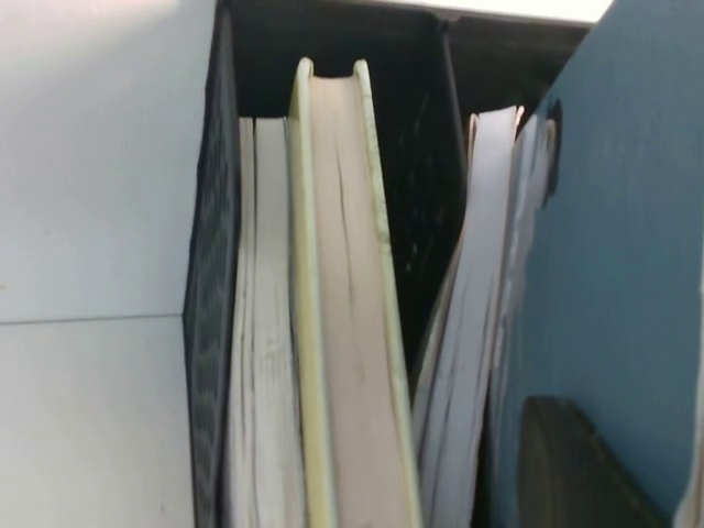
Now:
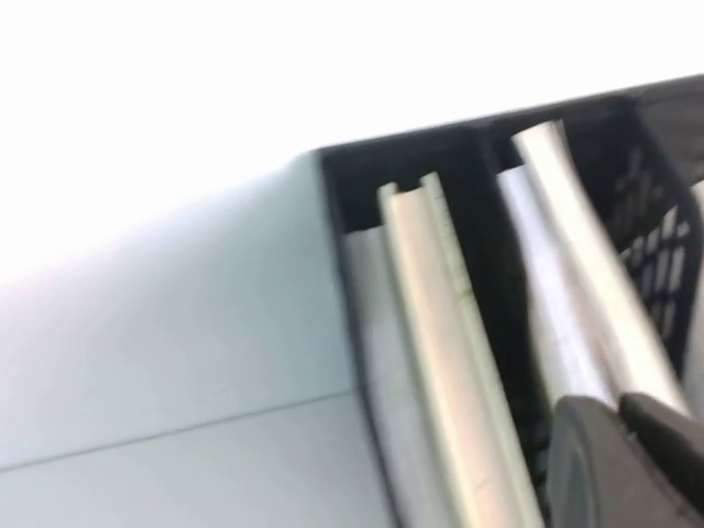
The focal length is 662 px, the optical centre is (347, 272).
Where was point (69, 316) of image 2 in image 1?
out of view
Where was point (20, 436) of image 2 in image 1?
out of view
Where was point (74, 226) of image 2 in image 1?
out of view
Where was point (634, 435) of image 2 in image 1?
on the gripper
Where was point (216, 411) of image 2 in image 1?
out of view
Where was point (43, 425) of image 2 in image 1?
out of view
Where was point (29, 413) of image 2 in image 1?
out of view
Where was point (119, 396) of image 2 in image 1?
out of view
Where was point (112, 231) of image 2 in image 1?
out of view
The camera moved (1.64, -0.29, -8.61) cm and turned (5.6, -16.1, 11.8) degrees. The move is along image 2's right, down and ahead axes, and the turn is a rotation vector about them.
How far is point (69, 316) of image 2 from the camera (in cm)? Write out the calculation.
In image 1: out of view, so can't triangulate
Estimated depth: about 44.8 cm
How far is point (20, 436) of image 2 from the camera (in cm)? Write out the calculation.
In image 1: out of view, so can't triangulate
Estimated depth: about 53.9 cm
